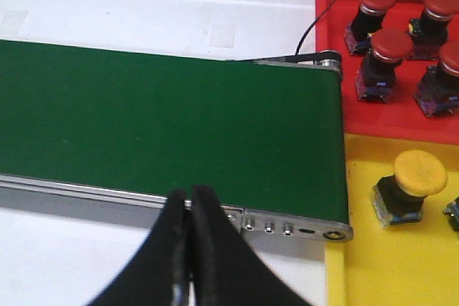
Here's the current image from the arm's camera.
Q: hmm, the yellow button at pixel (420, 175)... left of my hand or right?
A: Right, I think.
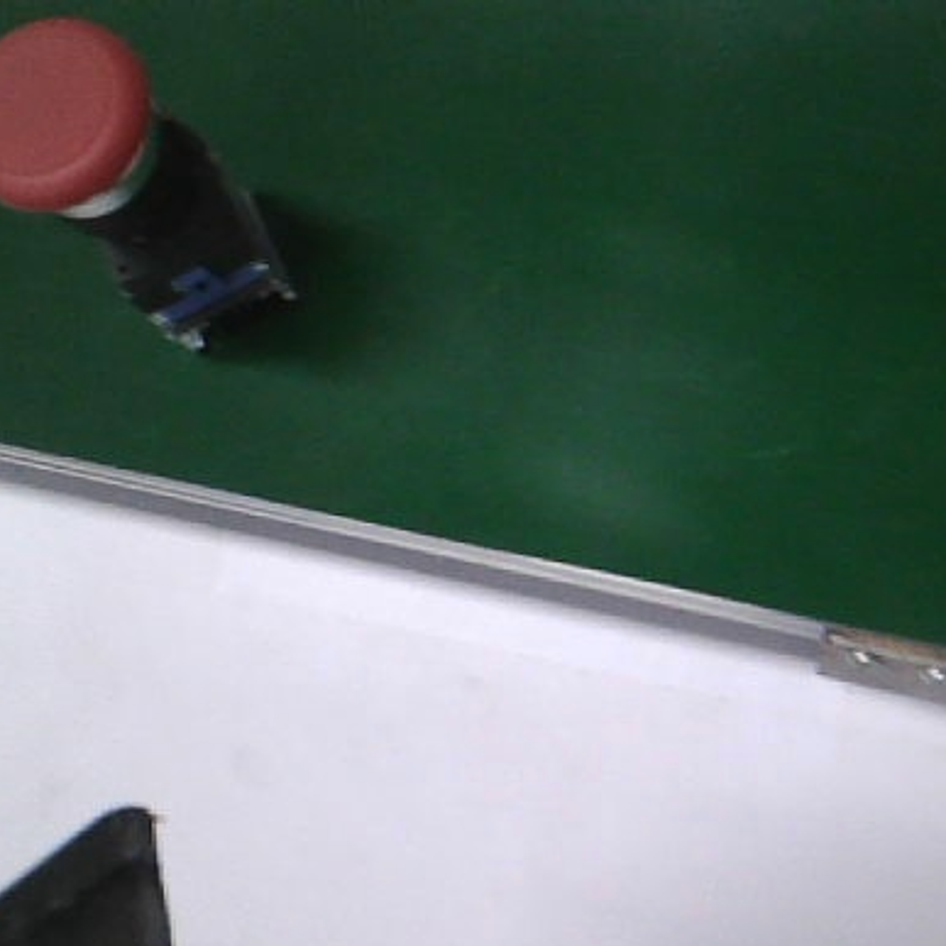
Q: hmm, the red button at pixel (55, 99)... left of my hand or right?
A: Left, I think.
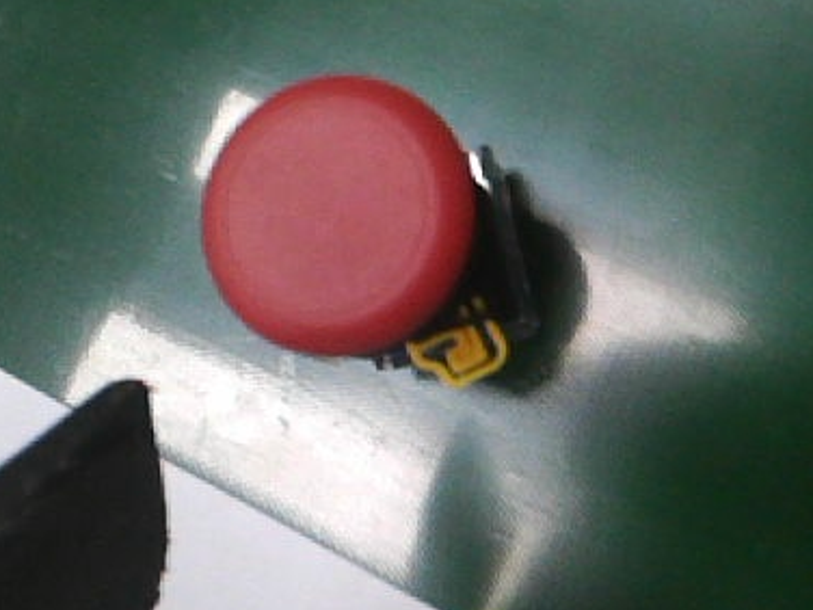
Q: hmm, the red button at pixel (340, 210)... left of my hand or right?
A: Left, I think.
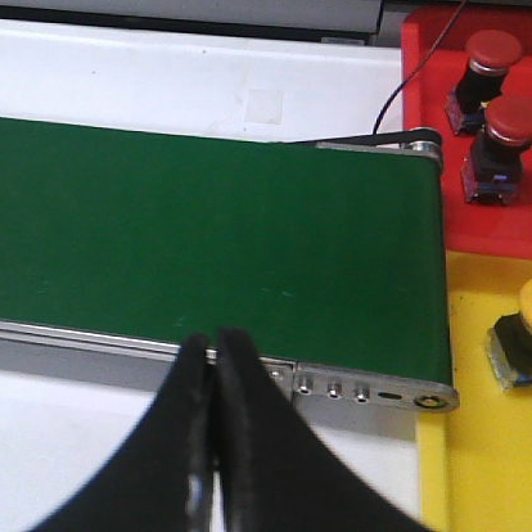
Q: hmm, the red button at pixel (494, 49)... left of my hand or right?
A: Right, I think.
